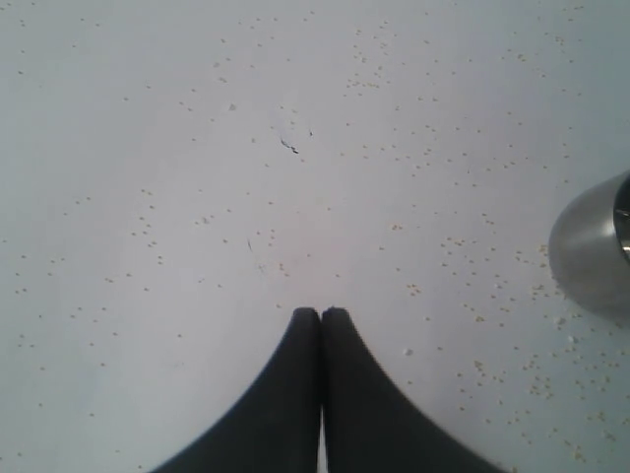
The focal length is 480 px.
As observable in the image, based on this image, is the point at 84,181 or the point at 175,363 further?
the point at 84,181

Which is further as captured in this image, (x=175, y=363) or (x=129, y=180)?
(x=129, y=180)

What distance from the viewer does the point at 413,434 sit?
0.068m

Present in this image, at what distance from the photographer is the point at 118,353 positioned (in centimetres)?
28.6

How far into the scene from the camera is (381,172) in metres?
0.311

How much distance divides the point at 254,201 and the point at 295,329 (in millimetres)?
210

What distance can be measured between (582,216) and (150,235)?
0.801 ft

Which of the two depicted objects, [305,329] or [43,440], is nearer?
[305,329]

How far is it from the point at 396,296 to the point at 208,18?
0.233 m

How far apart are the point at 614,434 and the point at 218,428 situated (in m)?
0.280

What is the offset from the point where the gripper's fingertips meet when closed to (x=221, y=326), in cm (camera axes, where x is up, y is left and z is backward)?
(-3.5, 5.6, -16.8)

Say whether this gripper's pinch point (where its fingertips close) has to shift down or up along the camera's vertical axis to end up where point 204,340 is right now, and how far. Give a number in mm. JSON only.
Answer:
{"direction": "down", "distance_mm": 42}

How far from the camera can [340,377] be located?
85mm

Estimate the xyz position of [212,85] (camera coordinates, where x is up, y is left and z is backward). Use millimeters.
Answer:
(88, 69, -332)

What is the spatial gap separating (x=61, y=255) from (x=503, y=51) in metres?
0.317

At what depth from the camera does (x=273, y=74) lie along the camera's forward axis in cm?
33.3

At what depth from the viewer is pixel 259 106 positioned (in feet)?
1.071

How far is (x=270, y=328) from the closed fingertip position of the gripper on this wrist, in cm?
17.3

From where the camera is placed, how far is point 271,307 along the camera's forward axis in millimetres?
290

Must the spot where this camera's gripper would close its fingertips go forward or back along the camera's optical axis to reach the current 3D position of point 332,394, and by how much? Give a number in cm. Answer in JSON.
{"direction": "back", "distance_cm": 3.7}

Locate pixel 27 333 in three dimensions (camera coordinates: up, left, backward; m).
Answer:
(-0.070, 0.170, -0.290)

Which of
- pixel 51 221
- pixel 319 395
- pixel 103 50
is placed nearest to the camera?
pixel 319 395

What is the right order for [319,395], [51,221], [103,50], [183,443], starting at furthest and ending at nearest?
[103,50]
[51,221]
[183,443]
[319,395]

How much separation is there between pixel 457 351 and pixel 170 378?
166 millimetres

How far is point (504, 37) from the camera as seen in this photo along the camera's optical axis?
1.100 ft

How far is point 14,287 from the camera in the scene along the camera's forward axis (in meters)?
0.297

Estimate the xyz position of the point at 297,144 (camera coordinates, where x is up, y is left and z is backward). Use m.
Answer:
(0.046, 0.010, -0.318)
